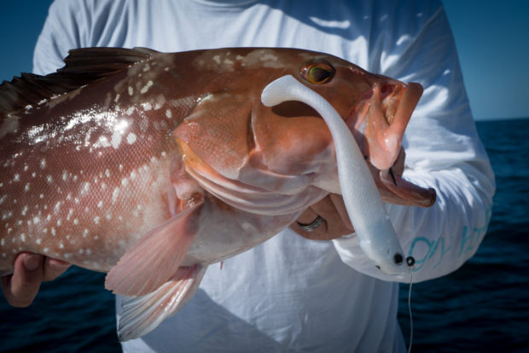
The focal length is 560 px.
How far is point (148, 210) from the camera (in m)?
0.556
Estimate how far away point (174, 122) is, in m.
0.552
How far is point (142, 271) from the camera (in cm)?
52.6
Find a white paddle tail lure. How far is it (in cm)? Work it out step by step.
Location: (350, 170)
Endpoints: (288, 75), (403, 273)
Size in the image = √((403 - 288)² + (273 - 75)²) = 229 px
Actual size ≈ 17.5 cm
Distance = focal length × actual size / size in the image = 560 × 17.5 / 229 = 42.8 cm
